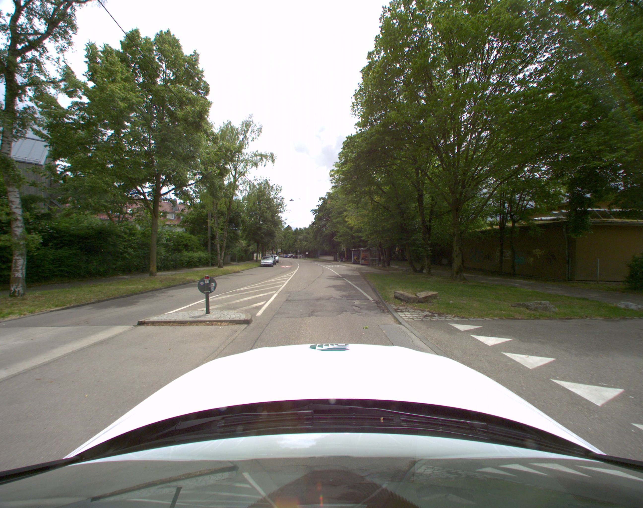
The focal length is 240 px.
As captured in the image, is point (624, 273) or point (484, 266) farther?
point (484, 266)

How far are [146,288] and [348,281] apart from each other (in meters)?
9.65

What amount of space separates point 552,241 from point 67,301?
82.7ft

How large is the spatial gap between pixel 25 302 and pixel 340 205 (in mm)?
39409

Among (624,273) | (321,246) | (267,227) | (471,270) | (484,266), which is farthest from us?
(321,246)

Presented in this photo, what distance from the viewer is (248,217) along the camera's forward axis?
38.6m

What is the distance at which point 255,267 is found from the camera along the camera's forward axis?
31642mm

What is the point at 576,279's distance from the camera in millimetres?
14947

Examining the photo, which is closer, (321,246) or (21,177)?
(21,177)

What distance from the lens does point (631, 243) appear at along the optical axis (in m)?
14.9

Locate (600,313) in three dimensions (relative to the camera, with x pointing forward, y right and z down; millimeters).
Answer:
(6094, 6957, 1522)

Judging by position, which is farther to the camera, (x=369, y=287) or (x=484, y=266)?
(x=484, y=266)

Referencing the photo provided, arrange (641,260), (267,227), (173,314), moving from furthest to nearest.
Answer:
(267,227) → (641,260) → (173,314)

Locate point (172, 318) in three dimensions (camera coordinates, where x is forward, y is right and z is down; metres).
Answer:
(5.41, -3.46, 1.47)

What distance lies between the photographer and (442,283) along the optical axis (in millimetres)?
12444

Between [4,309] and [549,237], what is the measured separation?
85.5 feet

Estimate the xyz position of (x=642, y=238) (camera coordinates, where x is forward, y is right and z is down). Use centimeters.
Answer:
(1491, 1961, -89)

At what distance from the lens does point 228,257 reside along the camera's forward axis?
3730 centimetres

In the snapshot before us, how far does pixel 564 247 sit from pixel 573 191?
14.2 feet

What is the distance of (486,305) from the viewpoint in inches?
267

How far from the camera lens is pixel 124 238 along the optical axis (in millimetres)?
15091

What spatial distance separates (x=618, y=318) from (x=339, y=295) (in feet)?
23.6

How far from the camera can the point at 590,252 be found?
14938 mm
